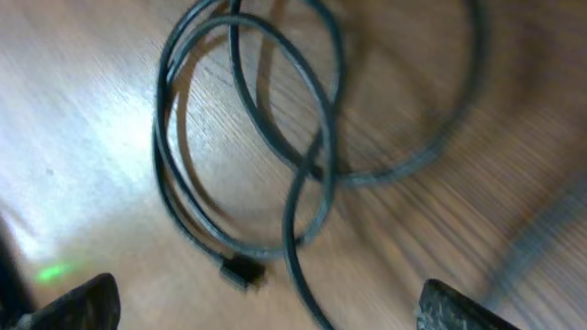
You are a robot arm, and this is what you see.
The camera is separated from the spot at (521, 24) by 13.9cm.
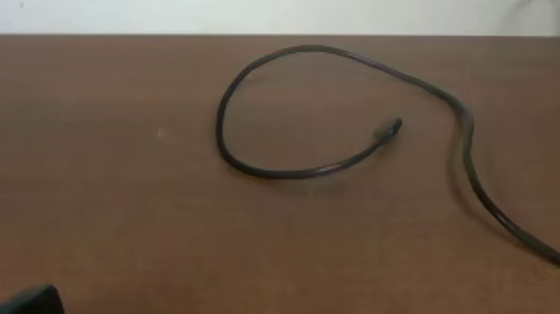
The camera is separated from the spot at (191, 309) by 32.3cm.
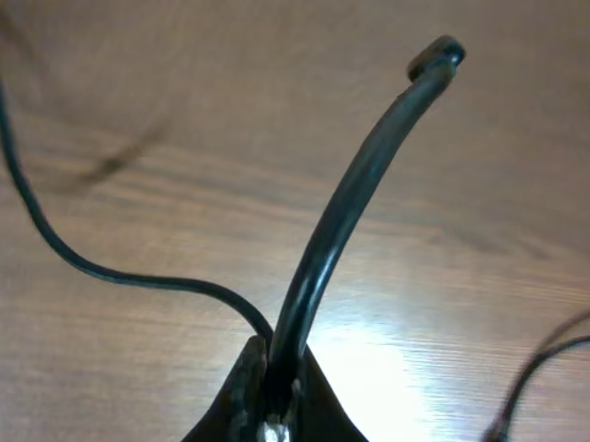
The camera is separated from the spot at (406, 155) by 24.7cm.
